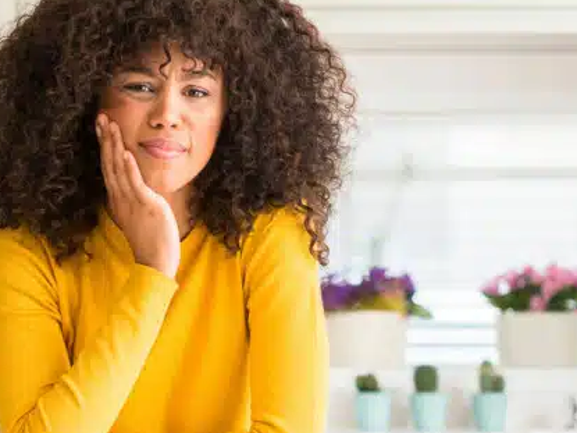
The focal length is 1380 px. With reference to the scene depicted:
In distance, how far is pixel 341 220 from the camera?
10.8 feet

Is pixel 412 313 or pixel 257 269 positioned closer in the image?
pixel 257 269

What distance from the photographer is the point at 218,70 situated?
1564 millimetres

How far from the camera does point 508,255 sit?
3220mm

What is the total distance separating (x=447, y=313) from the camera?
10.6 ft

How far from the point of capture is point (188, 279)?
1.61 m

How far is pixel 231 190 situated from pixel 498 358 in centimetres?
166

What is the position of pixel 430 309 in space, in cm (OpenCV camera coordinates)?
(33, 22, 322)

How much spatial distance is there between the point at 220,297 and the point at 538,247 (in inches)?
69.0

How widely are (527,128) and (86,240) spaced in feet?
5.96

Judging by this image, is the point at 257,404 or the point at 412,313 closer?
the point at 257,404

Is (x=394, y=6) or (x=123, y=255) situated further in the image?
(x=394, y=6)

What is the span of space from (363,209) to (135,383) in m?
1.73

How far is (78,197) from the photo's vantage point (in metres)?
1.63

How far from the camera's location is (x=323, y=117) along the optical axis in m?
1.71

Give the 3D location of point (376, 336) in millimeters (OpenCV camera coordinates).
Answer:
(193, 264, 3035)

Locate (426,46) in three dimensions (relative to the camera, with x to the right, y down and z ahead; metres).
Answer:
(0.31, -0.39, 3.14)

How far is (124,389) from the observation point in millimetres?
1483

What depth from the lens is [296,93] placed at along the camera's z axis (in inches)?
65.2

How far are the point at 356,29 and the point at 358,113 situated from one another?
33 cm

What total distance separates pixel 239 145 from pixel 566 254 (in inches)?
69.4
